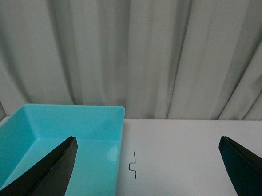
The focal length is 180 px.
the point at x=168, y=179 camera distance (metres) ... 0.365
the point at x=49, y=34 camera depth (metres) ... 0.393
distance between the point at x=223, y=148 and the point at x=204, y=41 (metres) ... 0.351
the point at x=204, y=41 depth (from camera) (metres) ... 0.393
